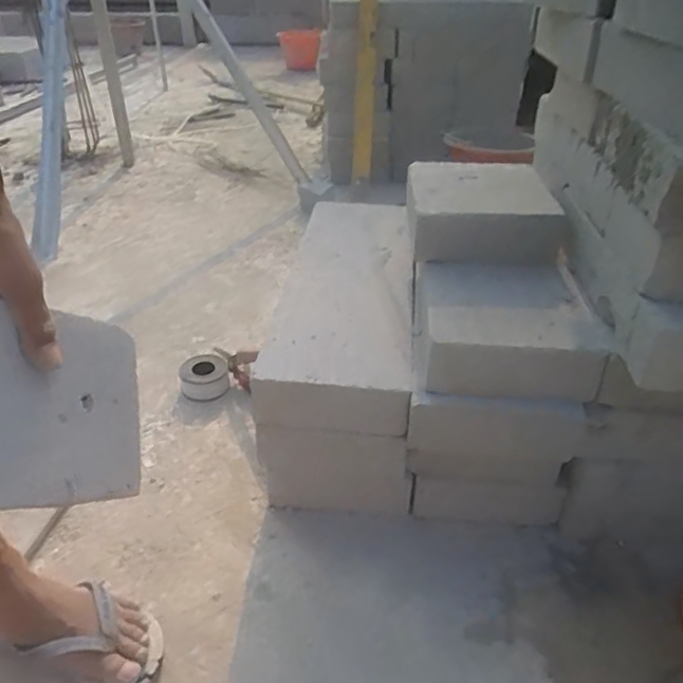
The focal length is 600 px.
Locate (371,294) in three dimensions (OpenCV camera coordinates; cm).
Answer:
(4.7, -7.3, 93.1)

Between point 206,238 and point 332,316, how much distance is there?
91.2 centimetres

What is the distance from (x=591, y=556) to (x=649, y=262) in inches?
15.73

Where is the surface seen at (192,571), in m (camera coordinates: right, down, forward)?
(-0.191, 0.296, 0.775)

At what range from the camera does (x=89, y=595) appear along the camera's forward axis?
2.250ft

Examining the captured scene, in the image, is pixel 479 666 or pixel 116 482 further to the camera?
pixel 479 666

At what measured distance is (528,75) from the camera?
2174mm

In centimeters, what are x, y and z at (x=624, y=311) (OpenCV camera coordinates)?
(30.6, -3.3, 65.1)

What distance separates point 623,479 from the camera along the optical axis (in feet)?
2.399

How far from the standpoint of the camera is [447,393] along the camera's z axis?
2.328 ft

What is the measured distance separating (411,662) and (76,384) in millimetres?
483

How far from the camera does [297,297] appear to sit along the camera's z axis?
895 mm

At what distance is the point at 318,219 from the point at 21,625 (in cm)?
79.1

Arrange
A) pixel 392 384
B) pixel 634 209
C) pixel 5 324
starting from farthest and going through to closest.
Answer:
pixel 392 384 > pixel 634 209 > pixel 5 324

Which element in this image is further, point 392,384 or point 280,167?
point 280,167

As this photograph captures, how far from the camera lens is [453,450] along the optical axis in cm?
75.4

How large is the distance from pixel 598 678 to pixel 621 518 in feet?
0.610

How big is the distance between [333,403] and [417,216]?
0.283 m

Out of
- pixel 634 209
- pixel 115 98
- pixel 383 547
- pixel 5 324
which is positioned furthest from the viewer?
pixel 115 98

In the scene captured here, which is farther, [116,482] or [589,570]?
[589,570]

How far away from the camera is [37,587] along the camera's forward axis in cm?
66.0

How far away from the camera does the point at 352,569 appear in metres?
0.770

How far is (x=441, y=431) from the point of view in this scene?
2.417 feet
